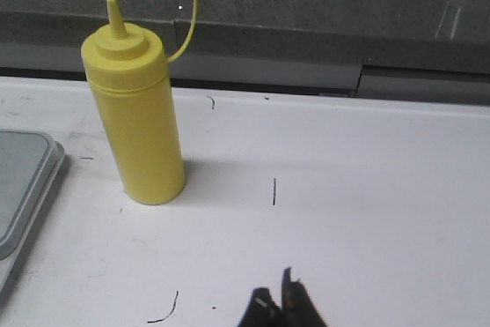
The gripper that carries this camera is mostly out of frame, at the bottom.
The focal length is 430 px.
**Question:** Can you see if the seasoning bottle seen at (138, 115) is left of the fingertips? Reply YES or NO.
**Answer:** YES

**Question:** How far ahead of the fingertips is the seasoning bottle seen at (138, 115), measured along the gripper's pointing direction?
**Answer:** 24.8cm

